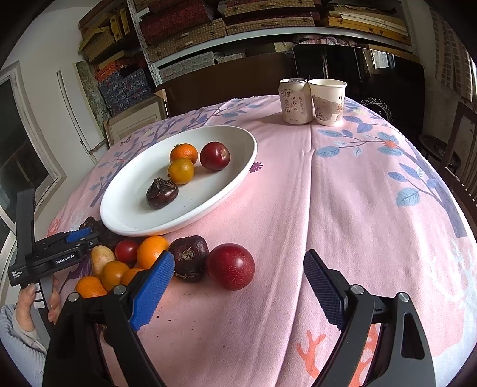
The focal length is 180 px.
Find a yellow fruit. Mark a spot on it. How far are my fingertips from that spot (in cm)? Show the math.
Where the fingertips would meet: pixel (241, 253), depth ~ 12.9 cm
Yellow fruit: pixel (181, 168), depth ~ 23.4 cm
Forward = object depth - fingertip depth = 23.4 - 12.9 = 10.5 cm
Right of the fingertips ~ -7.9 cm
Down from the fingertips ~ -8.3 cm
Distance = sqrt(forward**2 + right**2 + down**2) = sqrt(10.5**2 + (-7.9)**2 + (-8.3)**2) = 15.5 cm
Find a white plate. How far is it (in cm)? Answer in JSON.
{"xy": [126, 214], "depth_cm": 23.1}
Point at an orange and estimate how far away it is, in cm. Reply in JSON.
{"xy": [149, 250], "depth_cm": 15.7}
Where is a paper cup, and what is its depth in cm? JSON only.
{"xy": [327, 92], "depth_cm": 24.6}
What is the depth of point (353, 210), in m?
0.162
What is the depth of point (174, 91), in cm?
101.6
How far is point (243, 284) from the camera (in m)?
0.129
